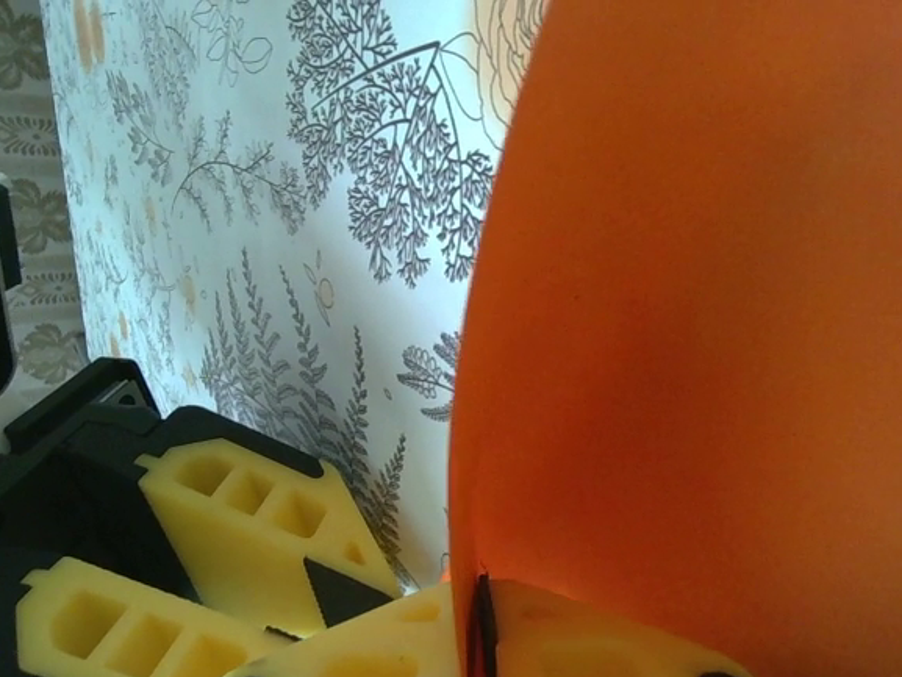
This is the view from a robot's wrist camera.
### how much to move the arm left or right and up or down so it lines up with the paper plane at (719, 346)
No need to be exact.
right 1 in; up 2 in

